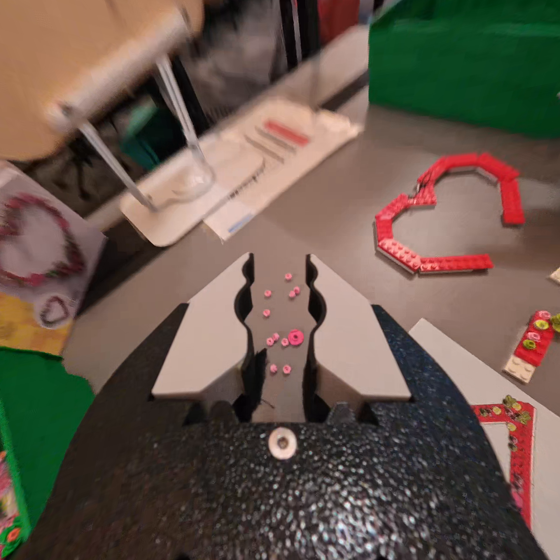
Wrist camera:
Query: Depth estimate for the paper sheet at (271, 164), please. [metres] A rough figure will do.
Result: 0.39 meters
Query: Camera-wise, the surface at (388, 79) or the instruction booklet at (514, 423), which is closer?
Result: the instruction booklet at (514, 423)
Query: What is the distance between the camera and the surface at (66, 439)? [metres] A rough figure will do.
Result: 0.18 meters
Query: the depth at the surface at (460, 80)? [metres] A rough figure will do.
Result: 0.31 meters
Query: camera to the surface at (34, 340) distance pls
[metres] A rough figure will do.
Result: 0.26 meters
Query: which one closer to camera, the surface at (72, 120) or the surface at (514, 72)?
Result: the surface at (72, 120)
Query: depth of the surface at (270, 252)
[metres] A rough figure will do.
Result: 0.30 meters
